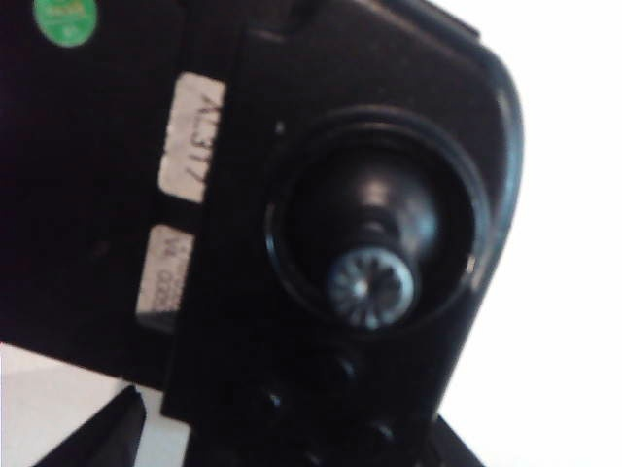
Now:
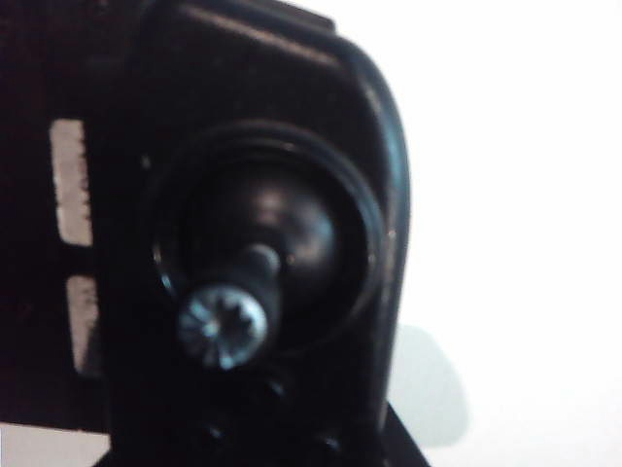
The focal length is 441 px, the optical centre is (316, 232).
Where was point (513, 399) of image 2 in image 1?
[562, 425]
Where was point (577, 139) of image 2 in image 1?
out of view
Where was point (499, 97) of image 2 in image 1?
out of view
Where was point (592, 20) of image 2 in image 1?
out of view
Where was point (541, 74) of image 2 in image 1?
out of view
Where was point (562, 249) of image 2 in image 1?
out of view
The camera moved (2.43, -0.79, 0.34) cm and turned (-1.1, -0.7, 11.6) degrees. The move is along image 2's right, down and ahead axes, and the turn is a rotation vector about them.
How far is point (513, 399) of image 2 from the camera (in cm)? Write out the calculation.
Same point in image 1: (562, 425)
Lens distortion: small
Without the rotation = (562, 425) rotated by (1.1, 0.7, -11.6) degrees = (600, 363)
Shift in x = 600 - 513 = 87 px
Pixels from centre = 600 - 316 = 284 px
Depth = (focal length * move right - pixels from centre * move ahead) / shift = (441 * 2.43 - 284 * 0.34) / 87 = (1071.63 - 96.56) / 87 = 975.07 / 87 = 11.2 cm
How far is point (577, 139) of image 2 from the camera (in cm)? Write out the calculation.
Same point in image 1: out of view, so can't triangulate
Depth ≈ 9.0 cm
